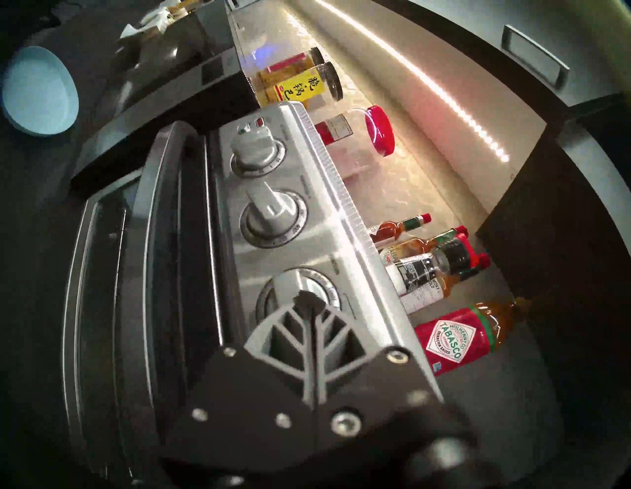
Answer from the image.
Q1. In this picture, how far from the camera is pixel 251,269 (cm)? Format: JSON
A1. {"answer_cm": 15.6}

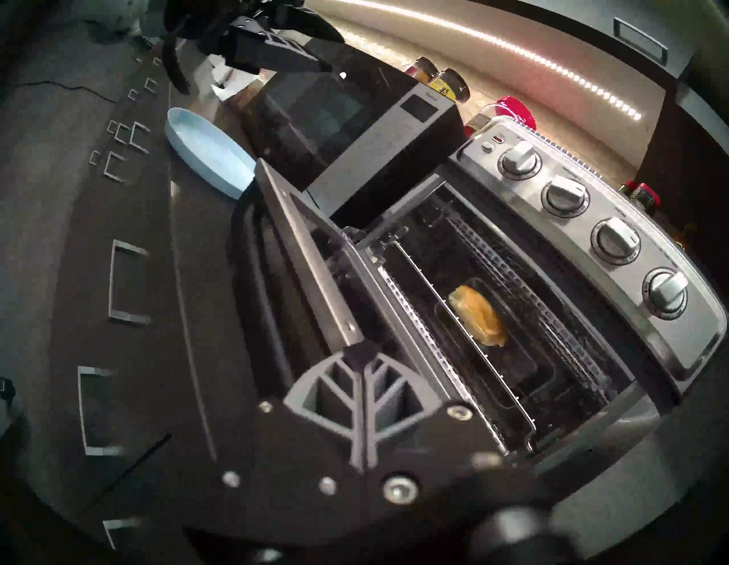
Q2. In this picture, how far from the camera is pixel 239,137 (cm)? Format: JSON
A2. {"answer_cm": 57.9}

